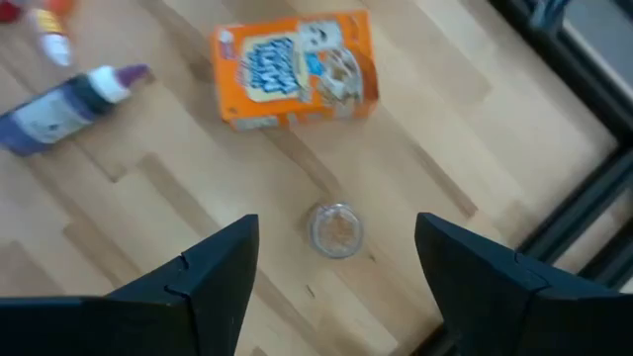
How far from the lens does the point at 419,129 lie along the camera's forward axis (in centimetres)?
28.4

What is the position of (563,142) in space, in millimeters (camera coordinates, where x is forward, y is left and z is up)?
(287, -225, 29)

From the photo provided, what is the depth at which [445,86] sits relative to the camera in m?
0.287

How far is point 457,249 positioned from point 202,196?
0.763 feet

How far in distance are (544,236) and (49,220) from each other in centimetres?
41.6

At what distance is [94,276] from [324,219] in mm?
203

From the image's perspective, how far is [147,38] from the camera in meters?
0.280

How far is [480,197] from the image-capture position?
282mm

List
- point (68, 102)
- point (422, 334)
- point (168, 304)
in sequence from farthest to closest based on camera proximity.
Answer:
point (422, 334) > point (68, 102) > point (168, 304)

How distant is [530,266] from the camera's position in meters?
0.068

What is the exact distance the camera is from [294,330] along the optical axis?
0.269m

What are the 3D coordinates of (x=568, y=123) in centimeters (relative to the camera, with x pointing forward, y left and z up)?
(28.9, -23.1, 4.7)

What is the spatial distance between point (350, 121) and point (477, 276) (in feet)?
0.722

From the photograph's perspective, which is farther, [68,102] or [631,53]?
[631,53]

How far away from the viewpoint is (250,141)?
0.278 metres

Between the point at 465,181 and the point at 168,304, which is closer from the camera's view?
the point at 168,304

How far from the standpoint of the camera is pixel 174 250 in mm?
269

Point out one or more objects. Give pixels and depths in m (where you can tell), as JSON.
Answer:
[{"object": "orange box", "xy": [295, 67], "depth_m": 0.240}, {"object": "small clear jar", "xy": [336, 229]}, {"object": "dark bottle", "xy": [60, 104], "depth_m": 0.240}]
